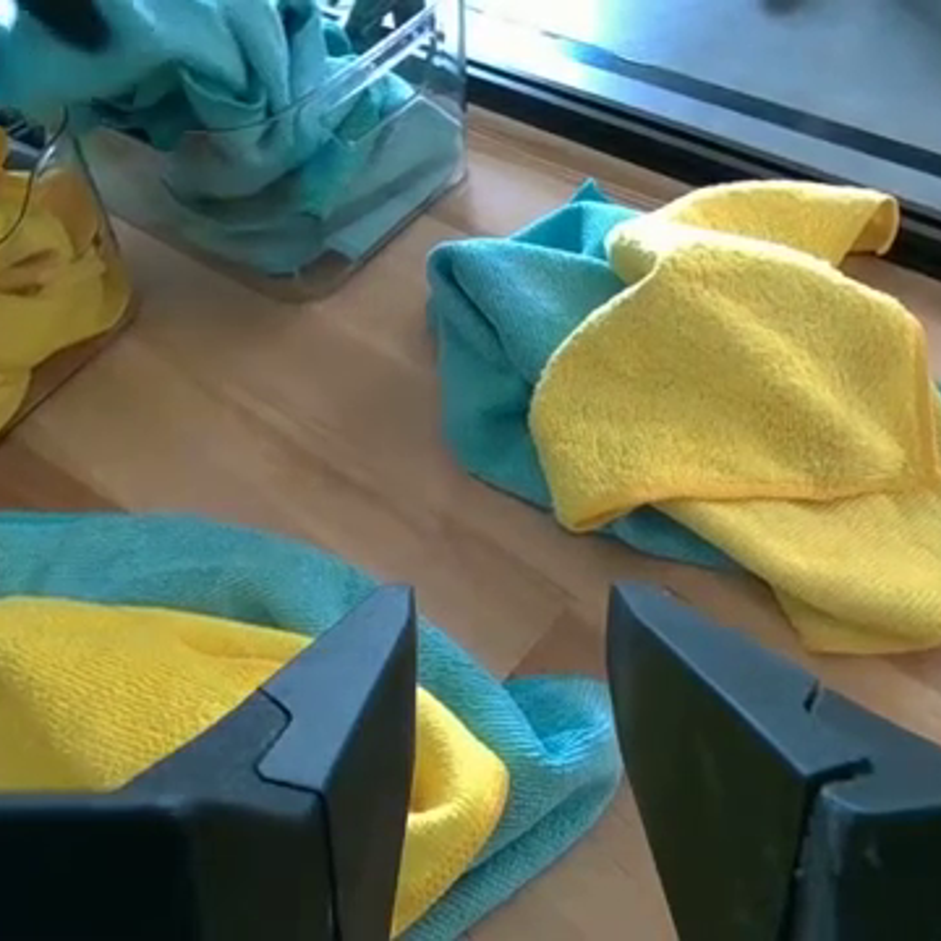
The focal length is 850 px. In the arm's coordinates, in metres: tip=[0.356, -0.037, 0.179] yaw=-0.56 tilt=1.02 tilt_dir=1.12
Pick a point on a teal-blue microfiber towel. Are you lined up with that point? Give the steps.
Teal-blue microfiber towel: at (168, 560)
Where the gripper would land if lowered vertically: (584, 900)
Offset right in the picture ~ -0.144 m
Offset up in the picture ~ 0.114 m
Picture right, in the arm's axes = (cos(yaw), sin(yaw)) = (cos(-0.56), sin(-0.56)) = (0.847, -0.531)
Picture up, in the arm's axes = (-sin(yaw), cos(yaw)) = (0.531, 0.847)
Move = offset right * picture right + offset up * picture up = -0.144 * (0.847, -0.531) + 0.114 * (0.531, 0.847) = (-0.061, 0.173) m
Goal = tip + move = (0.356, -0.037) + (-0.061, 0.173) = (0.295, 0.136) m
Distance to move = sqrt((-0.061)**2 + 0.173**2) = 0.183 m
Lined up (within 0.02 m)? 0.183 >= 0.02, so no
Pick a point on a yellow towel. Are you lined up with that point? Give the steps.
Yellow towel: at (735, 406)
Where the gripper would land if lowered vertically: (584, 900)
Offset right in the picture ~ 0.068 m
Offset up in the picture ~ 0.147 m
Picture right, in the arm's axes = (cos(yaw), sin(yaw)) = (cos(-0.56), sin(-0.56)) = (0.847, -0.531)
Picture up, in the arm's axes = (-sin(yaw), cos(yaw)) = (0.531, 0.847)
Move = offset right * picture right + offset up * picture up = 0.068 * (0.847, -0.531) + 0.147 * (0.531, 0.847) = (0.136, 0.088) m
Goal = tip + move = (0.356, -0.037) + (0.136, 0.088) = (0.492, 0.051) m
Distance to move = sqrt(0.136**2 + 0.088**2) = 0.162 m
Lined up (within 0.02 m)? 0.162 >= 0.02, so no
